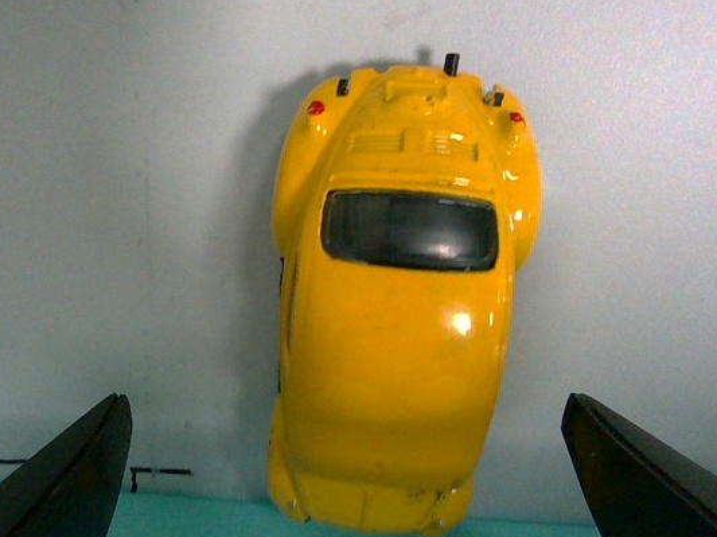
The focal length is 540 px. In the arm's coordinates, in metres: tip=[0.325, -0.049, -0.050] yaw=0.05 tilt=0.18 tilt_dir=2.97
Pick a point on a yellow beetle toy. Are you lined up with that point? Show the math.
Yellow beetle toy: pixel (398, 345)
Spot straight below the gripper: (337, 398)
Error right in the picture ≈ 0.009 m
Error up in the picture ≈ 0.023 m
Picture right, in the arm's axes = (cos(yaw), sin(yaw)) = (cos(0.05), sin(0.05)) = (0.999, 0.050)
Picture up, in the arm's axes = (-sin(yaw), cos(yaw)) = (-0.050, 0.999)
Move = error right * picture right + error up * picture up = 0.009 * (0.999, 0.050) + 0.023 * (-0.050, 0.999) = (0.008, 0.023) m
Target = tip + move = (0.325, -0.049) + (0.008, 0.023) = (0.333, -0.026) m
Length of the move = sqrt(0.008^2 + 0.023^2) = 0.024 m
Lined up (within 0.02 m)? 0.024 >= 0.02, so no
